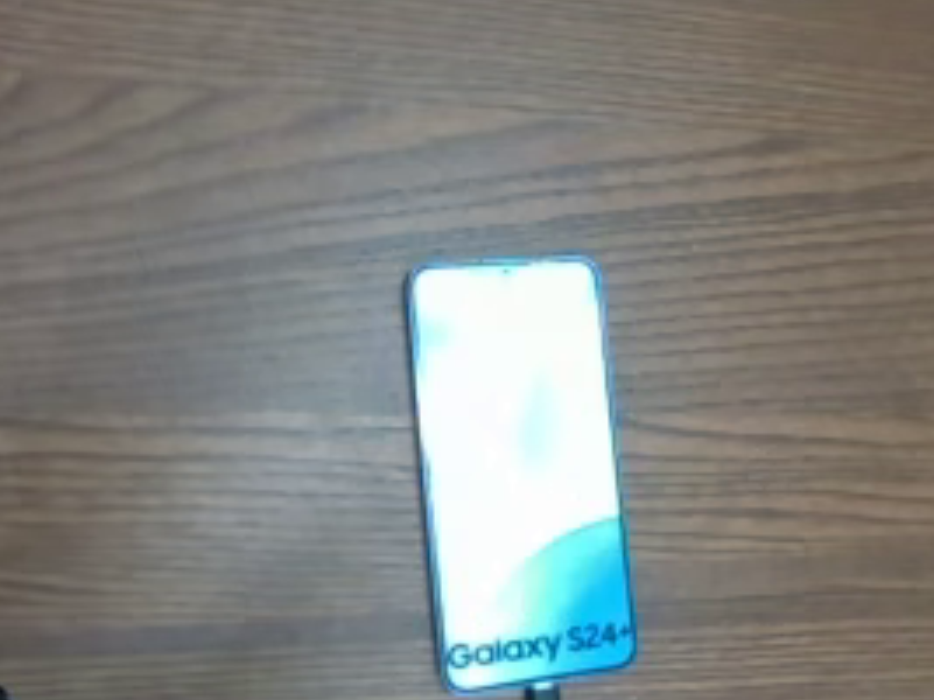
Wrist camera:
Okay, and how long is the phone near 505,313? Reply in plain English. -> Looks like 6.2 inches.
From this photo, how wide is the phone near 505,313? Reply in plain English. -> Around 2.8 inches, I'd say.
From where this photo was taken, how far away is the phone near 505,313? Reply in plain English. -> The camera is 17.1 inches from the phone near 505,313.
